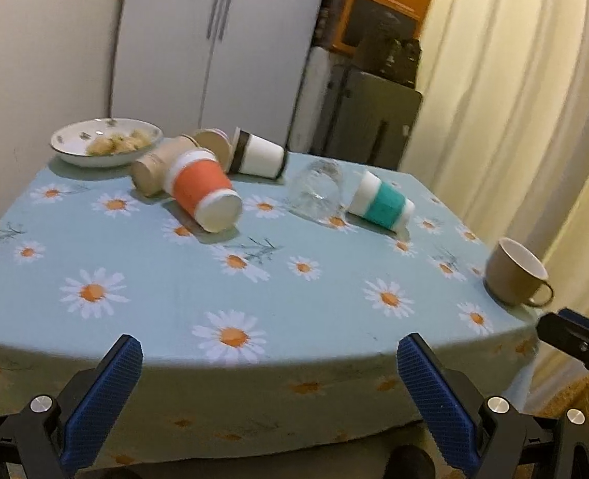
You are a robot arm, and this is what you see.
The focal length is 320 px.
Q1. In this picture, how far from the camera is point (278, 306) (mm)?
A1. ~294 millimetres

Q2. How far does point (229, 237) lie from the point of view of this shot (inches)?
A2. ~14.3 inches

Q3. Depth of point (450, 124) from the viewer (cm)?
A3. ~123.0 centimetres

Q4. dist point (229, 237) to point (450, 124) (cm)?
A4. ~126.6 centimetres

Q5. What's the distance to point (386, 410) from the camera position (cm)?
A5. ~37.6 centimetres

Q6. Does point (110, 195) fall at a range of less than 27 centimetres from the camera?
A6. no

